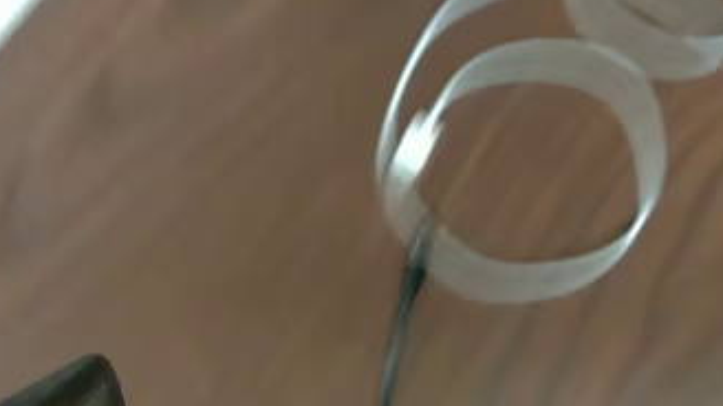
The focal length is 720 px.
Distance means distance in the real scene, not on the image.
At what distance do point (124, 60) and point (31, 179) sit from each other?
8.5 cm

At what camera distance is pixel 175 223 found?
1.230 feet

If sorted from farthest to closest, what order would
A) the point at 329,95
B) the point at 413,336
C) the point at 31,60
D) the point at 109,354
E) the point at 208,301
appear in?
the point at 31,60
the point at 109,354
the point at 208,301
the point at 329,95
the point at 413,336

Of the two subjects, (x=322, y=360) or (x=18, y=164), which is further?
(x=18, y=164)

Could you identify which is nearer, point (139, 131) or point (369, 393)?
point (369, 393)

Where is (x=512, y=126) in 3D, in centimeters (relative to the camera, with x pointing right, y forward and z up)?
(6.5, 30.3, 3.3)

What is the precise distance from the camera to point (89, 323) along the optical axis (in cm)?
39.5

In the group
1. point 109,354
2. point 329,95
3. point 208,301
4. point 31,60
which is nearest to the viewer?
point 329,95

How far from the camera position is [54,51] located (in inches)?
16.25

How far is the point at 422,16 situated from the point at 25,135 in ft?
0.774

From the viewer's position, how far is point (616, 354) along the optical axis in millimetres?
282

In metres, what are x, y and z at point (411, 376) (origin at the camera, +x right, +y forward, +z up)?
(0.023, 0.319, -0.076)

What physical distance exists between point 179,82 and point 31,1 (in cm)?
11.0

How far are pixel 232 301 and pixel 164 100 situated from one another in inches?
4.29

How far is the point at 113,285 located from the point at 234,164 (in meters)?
0.093

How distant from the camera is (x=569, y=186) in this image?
292 mm

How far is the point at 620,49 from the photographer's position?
284 mm

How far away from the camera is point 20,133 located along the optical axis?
0.420 meters

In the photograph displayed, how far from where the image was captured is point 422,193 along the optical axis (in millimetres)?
319

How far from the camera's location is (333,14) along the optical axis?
0.341 metres

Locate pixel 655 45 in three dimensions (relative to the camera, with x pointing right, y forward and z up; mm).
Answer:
(121, 278, 65)

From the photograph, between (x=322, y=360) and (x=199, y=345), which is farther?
(x=199, y=345)

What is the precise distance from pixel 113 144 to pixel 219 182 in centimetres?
6.9
